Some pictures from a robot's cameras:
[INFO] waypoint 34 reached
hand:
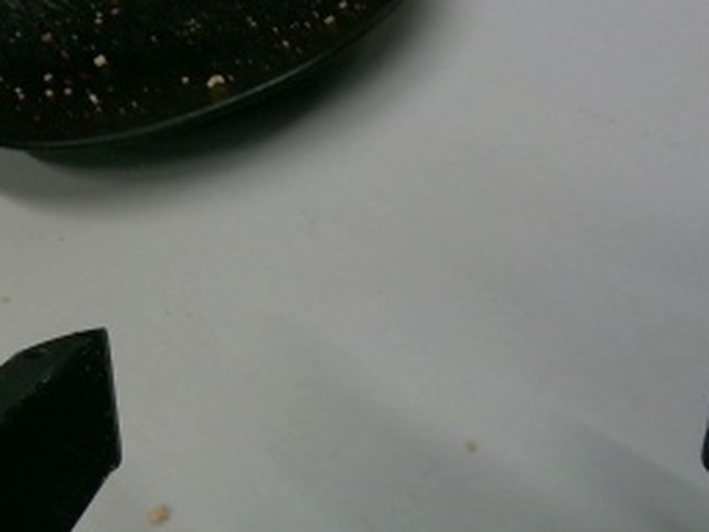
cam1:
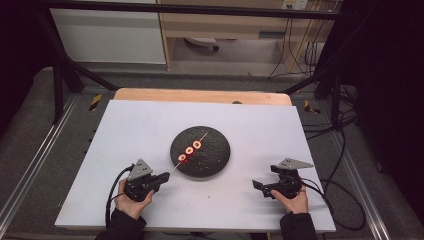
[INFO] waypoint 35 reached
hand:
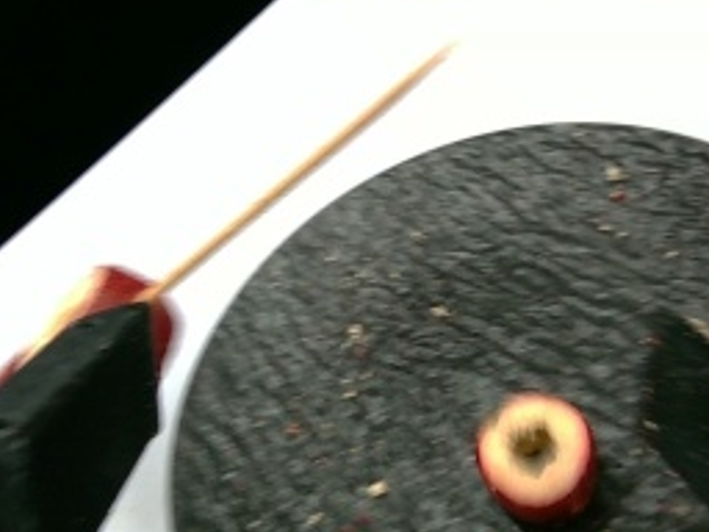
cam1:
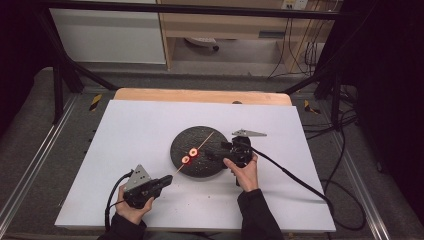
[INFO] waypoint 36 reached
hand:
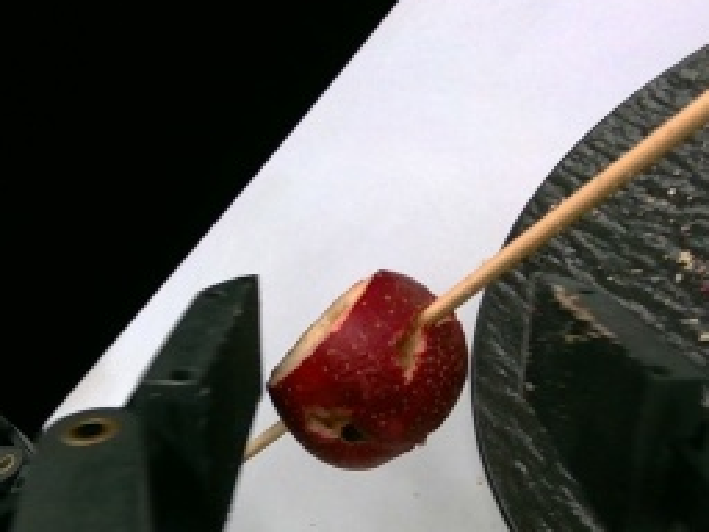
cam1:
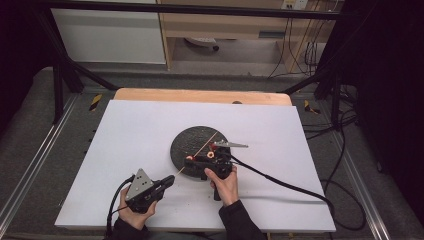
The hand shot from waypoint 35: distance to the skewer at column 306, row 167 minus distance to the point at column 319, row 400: 5.3 in.
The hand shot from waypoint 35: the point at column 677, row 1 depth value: 11.3 in.
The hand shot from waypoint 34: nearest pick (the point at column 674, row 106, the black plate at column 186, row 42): The point at column 674, row 106.
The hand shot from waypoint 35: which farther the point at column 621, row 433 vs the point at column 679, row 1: The point at column 679, row 1.
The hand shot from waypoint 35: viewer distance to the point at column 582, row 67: 11.2 in.
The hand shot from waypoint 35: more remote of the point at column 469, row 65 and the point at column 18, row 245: The point at column 18, row 245.
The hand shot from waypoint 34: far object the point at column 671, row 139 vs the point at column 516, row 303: The point at column 671, row 139.
